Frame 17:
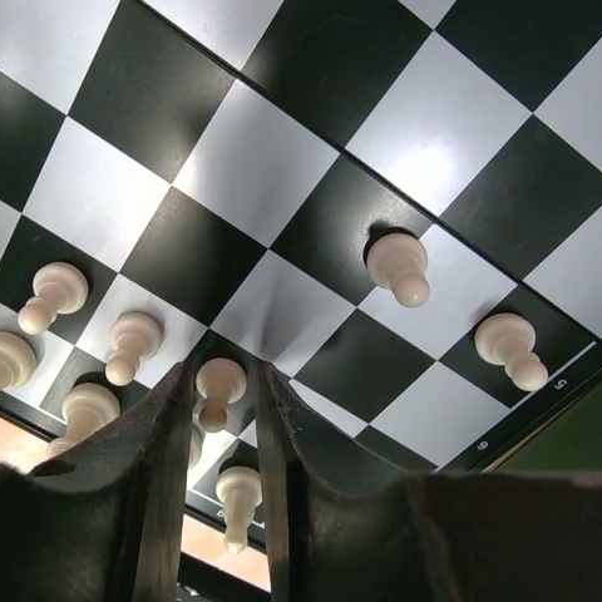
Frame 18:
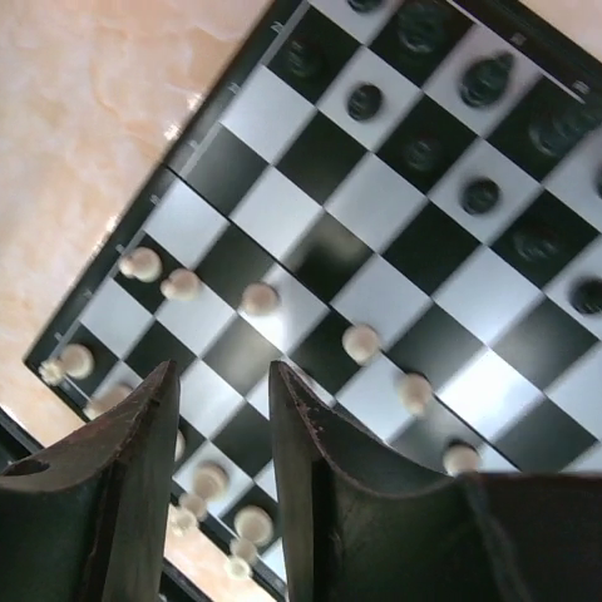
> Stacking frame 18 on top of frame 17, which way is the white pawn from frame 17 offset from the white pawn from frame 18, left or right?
right
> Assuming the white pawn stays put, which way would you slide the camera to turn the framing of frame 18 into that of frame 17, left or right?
left
